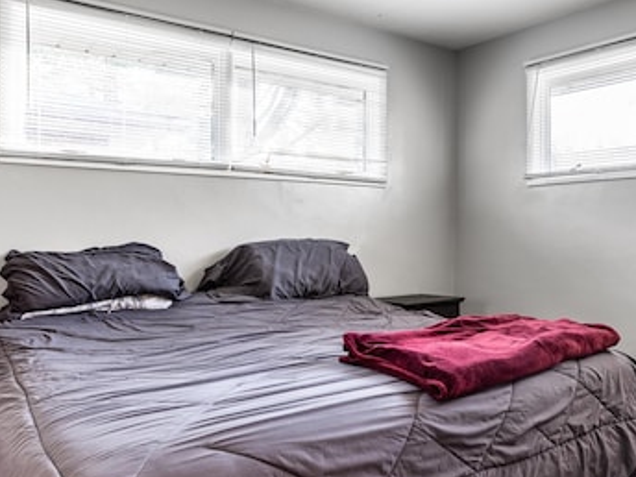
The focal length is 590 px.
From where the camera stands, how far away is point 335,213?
3.88 meters

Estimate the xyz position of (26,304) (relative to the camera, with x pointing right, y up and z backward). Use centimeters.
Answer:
(-116, -27, -262)

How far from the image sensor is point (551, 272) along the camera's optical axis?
366 centimetres

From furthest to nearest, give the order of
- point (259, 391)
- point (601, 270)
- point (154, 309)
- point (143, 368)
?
1. point (601, 270)
2. point (154, 309)
3. point (143, 368)
4. point (259, 391)

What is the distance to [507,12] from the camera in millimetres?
3643

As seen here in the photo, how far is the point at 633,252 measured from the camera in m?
3.18

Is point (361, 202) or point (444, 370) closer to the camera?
point (444, 370)

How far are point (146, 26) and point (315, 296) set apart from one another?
1.68 meters

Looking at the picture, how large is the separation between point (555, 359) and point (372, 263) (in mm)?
2285

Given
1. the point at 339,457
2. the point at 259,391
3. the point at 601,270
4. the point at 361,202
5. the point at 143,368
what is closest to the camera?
the point at 339,457

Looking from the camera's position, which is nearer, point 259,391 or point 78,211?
point 259,391

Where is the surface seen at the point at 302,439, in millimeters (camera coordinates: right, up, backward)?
(-28, -417, -1249)

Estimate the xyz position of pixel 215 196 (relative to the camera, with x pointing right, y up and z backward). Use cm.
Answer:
(-56, 23, -348)

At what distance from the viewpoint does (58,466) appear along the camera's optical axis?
3.82 ft

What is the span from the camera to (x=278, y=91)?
370cm

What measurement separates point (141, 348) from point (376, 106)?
2530 millimetres

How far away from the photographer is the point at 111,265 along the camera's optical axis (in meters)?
2.87

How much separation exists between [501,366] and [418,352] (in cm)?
24

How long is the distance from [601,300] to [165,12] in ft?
9.72

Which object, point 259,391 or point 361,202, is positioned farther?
point 361,202

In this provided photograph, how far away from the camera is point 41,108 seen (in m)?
3.07

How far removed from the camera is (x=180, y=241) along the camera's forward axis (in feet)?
11.0

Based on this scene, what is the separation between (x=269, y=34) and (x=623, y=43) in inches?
82.9
